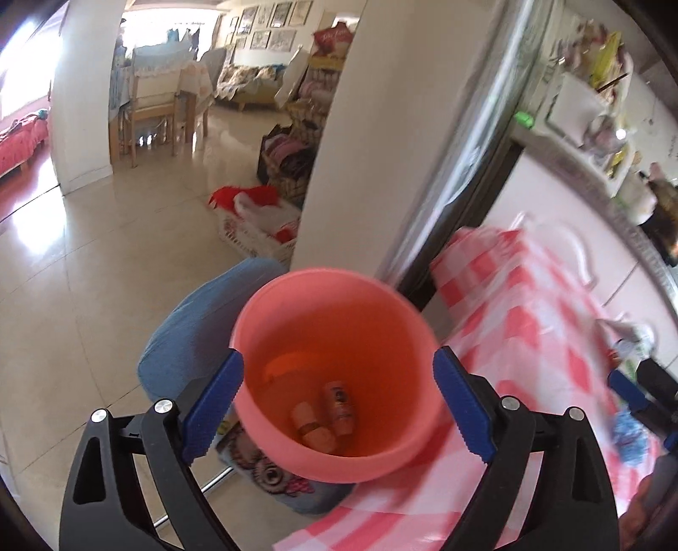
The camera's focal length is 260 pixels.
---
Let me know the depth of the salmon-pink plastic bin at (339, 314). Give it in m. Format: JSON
{"estimate_m": 0.338}
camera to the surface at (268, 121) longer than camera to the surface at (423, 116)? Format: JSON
{"estimate": true}
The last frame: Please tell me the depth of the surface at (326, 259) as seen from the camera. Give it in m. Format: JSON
{"estimate_m": 0.496}
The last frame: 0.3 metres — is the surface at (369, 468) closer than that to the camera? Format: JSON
{"estimate": true}
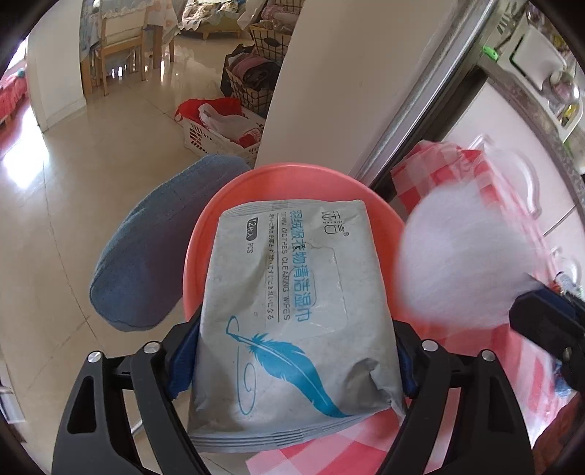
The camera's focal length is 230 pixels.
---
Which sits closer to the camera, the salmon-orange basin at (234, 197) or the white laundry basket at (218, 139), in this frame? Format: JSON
{"estimate": "salmon-orange basin"}
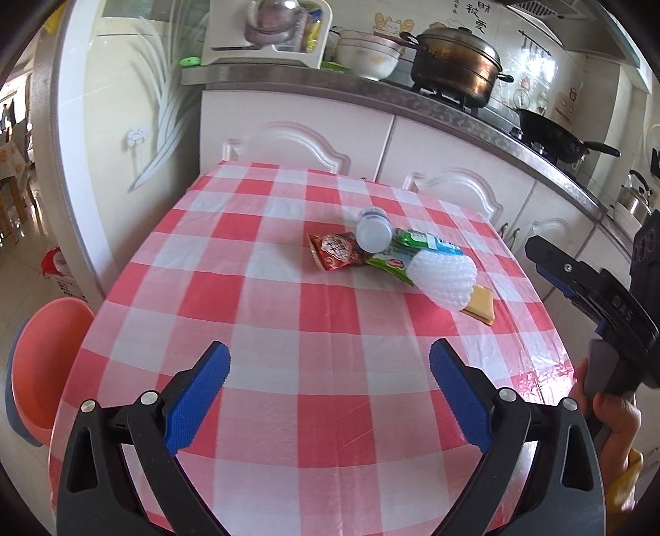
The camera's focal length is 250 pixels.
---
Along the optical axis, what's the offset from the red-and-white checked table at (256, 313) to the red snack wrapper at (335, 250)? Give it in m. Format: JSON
{"estimate_m": 0.056}
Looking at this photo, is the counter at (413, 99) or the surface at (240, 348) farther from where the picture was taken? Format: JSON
{"estimate": "counter at (413, 99)"}
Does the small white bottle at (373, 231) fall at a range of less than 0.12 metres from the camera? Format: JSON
{"estimate": false}
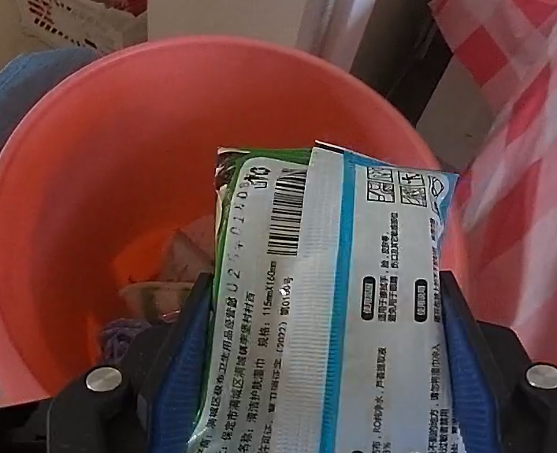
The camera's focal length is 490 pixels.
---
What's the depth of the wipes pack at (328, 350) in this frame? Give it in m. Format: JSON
{"estimate_m": 0.102}
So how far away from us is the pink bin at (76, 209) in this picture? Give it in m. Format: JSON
{"estimate_m": 0.267}
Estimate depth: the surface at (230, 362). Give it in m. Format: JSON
{"estimate_m": 0.101}
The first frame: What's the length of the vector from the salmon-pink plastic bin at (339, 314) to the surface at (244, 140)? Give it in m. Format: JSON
{"estimate_m": 2.276}
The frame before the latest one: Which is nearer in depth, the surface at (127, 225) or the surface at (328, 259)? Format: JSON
{"estimate": "surface at (328, 259)"}
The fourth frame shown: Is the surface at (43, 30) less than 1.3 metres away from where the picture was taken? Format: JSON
{"estimate": true}
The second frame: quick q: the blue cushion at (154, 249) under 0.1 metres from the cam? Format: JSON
{"estimate": false}
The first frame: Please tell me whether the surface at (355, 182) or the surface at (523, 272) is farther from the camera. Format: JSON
{"estimate": "surface at (355, 182)"}
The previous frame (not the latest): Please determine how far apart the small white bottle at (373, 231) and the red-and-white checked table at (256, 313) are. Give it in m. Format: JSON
{"estimate_m": 0.144}
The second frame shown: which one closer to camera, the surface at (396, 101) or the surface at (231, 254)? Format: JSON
{"estimate": "surface at (231, 254)"}
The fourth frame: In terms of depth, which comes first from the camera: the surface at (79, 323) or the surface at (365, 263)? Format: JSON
{"estimate": "surface at (365, 263)"}
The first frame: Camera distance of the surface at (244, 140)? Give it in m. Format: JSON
{"estimate_m": 1.992}
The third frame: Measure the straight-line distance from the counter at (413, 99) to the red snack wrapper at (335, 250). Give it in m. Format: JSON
{"estimate_m": 0.347}
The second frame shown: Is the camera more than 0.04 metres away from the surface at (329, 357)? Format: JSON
{"estimate": true}
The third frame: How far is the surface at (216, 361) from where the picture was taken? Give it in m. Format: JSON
{"estimate_m": 0.095}
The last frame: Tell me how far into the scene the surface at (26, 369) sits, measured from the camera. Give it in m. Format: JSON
{"estimate_m": 0.144}
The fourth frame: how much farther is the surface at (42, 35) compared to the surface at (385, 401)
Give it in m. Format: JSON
{"estimate_m": 0.787}
